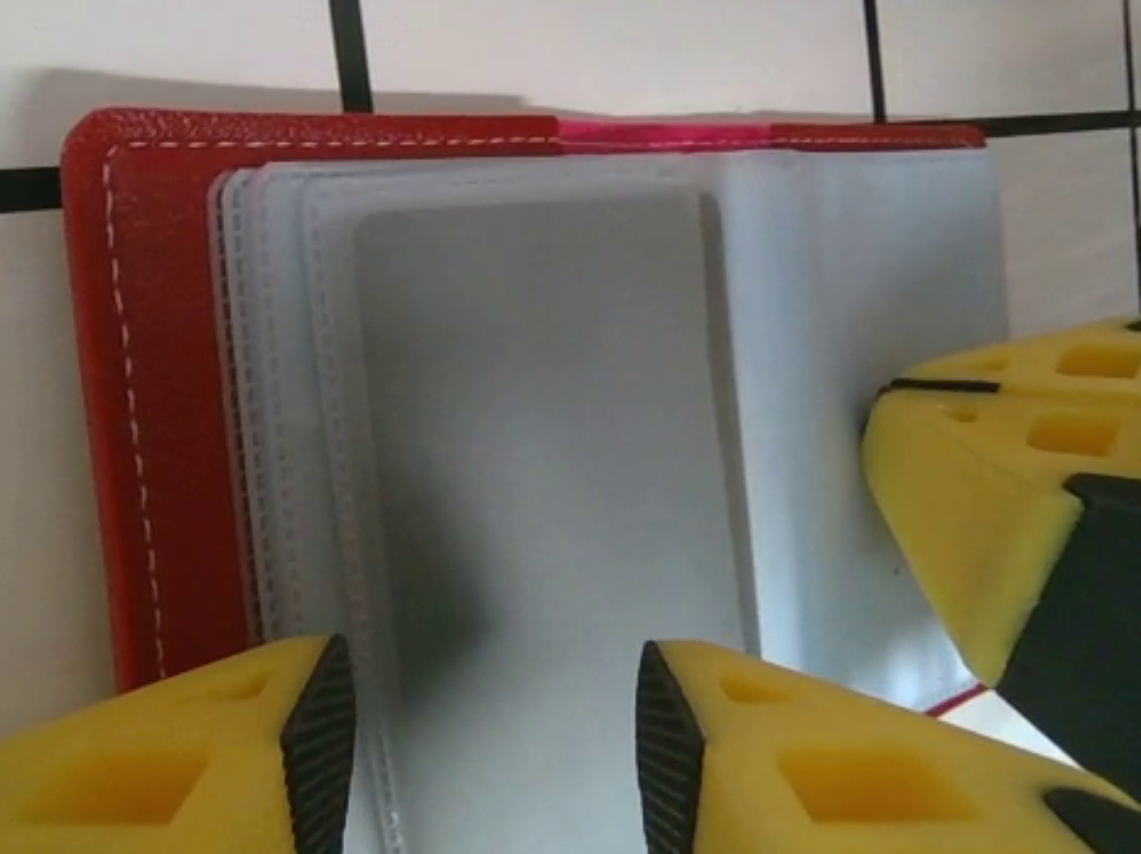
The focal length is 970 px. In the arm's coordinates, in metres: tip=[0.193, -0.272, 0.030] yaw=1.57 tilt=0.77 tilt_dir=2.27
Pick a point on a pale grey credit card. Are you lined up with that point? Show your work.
Pale grey credit card: pixel (536, 447)
Spot straight below the gripper: (433, 653)
Offset right in the image ≈ 0.013 m
Offset up in the image ≈ 0.021 m
Image right, in the arm's axes = (cos(yaw), sin(yaw)) = (cos(1.57), sin(1.57)) = (0.001, 1.000)
Image up, in the arm's axes = (-sin(yaw), cos(yaw)) = (-1.000, 0.001)
Move = offset right × image right + offset up × image up = 0.013 × (0.001, 1.000) + 0.021 × (-1.000, 0.001) = (-0.021, 0.013) m
New position = tip + move = (0.193, -0.272) + (-0.021, 0.013) = (0.172, -0.259) m
Distance to move = √((-0.021)² + 0.013²) = 0.025 m
Lined up (within 0.02 m)? 0.025 ≥ 0.02, so no
